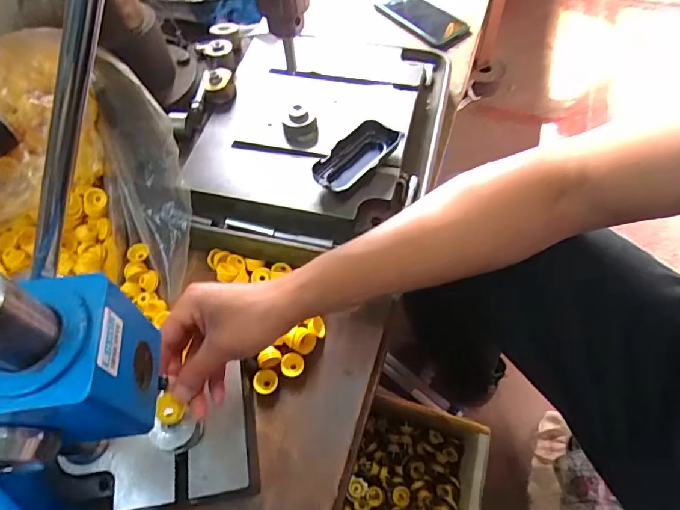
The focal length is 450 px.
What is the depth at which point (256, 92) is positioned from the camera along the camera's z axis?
0.610 metres

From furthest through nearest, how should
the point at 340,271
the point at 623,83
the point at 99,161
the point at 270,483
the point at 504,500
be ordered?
the point at 623,83, the point at 504,500, the point at 99,161, the point at 270,483, the point at 340,271

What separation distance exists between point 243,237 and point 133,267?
0.134m

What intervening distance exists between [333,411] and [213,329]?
17.6 cm

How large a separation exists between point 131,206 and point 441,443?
556 millimetres

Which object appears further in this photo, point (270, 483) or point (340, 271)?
point (270, 483)

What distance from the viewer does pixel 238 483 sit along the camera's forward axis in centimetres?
38.0

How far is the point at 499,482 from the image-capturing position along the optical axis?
30.80 inches

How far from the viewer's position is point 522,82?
1.300 m

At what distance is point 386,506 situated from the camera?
2.189ft

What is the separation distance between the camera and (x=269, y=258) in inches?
21.20

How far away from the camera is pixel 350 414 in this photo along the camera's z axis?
0.460m

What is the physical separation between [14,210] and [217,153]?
0.224m

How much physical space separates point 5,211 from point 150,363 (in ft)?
1.100

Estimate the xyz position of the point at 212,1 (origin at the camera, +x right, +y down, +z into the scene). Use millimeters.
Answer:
(-194, -385, 682)

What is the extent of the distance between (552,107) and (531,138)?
9.3cm

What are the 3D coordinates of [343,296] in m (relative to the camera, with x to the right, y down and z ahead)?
(0.003, 0.034, 0.378)

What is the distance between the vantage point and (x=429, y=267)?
38.3 centimetres

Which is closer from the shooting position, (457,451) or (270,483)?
(270,483)

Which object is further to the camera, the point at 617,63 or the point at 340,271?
the point at 617,63

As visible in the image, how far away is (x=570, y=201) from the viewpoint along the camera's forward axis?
13.94 inches

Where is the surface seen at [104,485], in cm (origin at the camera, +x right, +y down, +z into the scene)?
(-20.5, 20.0, 38.7)

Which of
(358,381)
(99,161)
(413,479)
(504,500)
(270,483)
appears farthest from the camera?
(504,500)
